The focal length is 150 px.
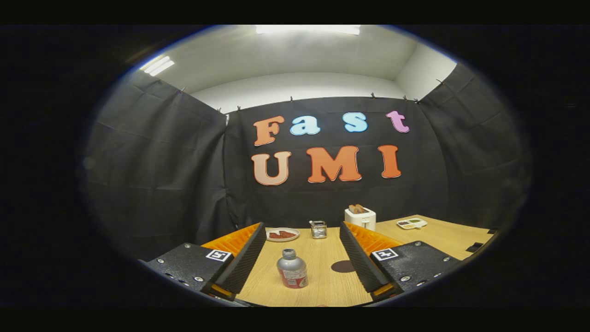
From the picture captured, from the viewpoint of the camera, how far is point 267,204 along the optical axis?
1101 millimetres

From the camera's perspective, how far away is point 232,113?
4.254 ft

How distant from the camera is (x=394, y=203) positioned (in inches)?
34.21

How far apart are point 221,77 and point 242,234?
7.995ft

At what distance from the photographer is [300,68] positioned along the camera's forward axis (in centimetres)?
154.2

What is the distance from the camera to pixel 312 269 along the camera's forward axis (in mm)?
419

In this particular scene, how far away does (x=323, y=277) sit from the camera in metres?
0.355

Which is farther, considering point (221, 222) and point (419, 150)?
point (221, 222)

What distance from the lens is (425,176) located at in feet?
2.667

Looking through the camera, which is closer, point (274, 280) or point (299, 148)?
point (274, 280)

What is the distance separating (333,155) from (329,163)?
73 mm

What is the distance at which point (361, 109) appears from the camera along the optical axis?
1035mm

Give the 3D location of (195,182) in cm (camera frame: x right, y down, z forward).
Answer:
(-76.4, 9.0, 93.3)

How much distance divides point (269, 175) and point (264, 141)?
324 millimetres

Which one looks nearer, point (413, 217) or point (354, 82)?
point (413, 217)

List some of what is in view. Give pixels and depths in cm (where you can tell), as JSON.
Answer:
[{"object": "wooden table", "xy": [318, 286]}, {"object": "dark round coaster", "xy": [342, 266], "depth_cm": 41.3}, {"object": "small tray", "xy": [411, 223], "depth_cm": 64.1}, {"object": "small metal cup", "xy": [318, 228], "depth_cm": 74.0}, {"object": "white toaster", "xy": [360, 217], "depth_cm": 63.6}, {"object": "plate", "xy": [282, 234], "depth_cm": 82.8}]

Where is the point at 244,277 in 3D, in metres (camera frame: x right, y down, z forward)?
(-0.036, 0.081, 0.072)

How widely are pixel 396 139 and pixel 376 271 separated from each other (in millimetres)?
1152
